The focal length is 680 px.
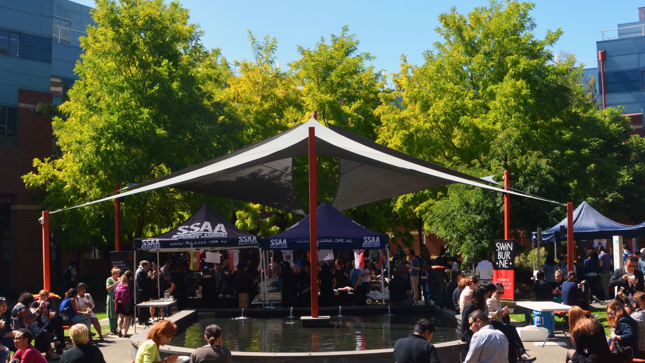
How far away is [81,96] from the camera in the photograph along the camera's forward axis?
88.1 feet

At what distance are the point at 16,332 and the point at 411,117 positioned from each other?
21.6 m

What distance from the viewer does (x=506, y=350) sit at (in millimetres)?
7864

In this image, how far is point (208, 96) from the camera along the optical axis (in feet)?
92.8

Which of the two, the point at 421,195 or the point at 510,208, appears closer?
the point at 510,208

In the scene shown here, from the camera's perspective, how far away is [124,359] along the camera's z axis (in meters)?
13.2

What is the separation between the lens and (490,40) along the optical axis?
28.8m

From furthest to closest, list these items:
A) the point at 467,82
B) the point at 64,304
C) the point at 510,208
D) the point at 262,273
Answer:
the point at 467,82 > the point at 510,208 > the point at 262,273 > the point at 64,304

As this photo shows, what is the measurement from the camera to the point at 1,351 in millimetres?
10571

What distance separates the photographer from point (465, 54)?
2932 cm

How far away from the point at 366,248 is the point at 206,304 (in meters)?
4.26

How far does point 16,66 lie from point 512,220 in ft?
78.4

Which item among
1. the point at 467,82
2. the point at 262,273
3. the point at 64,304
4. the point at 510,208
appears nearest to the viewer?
the point at 64,304

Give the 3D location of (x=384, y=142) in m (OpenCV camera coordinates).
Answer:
(2.83, -1.77, 31.04)

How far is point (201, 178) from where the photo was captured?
1537cm

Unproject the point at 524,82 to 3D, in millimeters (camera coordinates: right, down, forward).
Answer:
(7877, -3883, 26286)

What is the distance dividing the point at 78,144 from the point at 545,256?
1970 cm

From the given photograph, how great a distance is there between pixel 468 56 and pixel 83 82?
15.8 m

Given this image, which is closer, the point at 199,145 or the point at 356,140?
the point at 356,140

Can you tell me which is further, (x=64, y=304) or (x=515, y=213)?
(x=515, y=213)

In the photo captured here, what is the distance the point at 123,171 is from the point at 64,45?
18.6 meters

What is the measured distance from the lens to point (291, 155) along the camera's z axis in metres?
15.4

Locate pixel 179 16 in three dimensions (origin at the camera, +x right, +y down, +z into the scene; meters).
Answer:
(-5.67, -6.56, 27.78)
